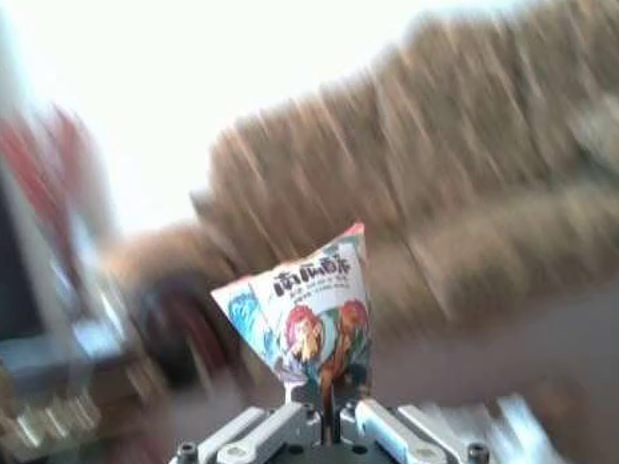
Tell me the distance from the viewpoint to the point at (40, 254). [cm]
216.8cm.
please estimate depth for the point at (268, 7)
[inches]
77.1in.
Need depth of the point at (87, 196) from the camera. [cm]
210.6cm.
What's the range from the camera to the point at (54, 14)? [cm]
203.9cm.
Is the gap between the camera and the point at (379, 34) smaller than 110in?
Yep.
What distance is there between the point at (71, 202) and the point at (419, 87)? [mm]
1597mm.
